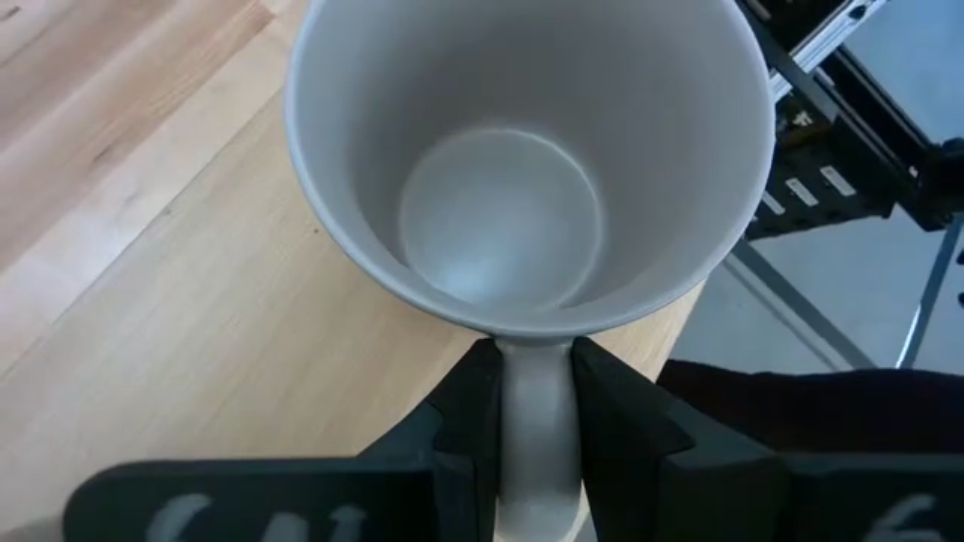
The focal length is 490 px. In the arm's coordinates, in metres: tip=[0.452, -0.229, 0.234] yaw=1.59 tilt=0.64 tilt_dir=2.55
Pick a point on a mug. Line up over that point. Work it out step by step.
Mug: at (518, 166)
Going straight down, the gripper lands at: (429, 360)
Error right in the picture ≈ 0.009 m
Error up in the picture ≈ 0.056 m
Picture right, in the arm's axes = (cos(yaw), sin(yaw)) = (cos(1.59), sin(1.59)) = (-0.019, 1.000)
Picture up, in the arm's axes = (-sin(yaw), cos(yaw)) = (-1.000, -0.019)
Move = error right * picture right + error up * picture up = 0.009 * (-0.019, 1.000) + 0.056 * (-1.000, -0.019) = (-0.056, 0.008) m
Target = tip + move = (0.452, -0.229) + (-0.056, 0.008) = (0.396, -0.221) m
Length of the move = sqrt((-0.056)^2 + 0.008^2) = 0.057 m
Lined up to begin with (within 0.02 m)? 0.057 >= 0.02, so no
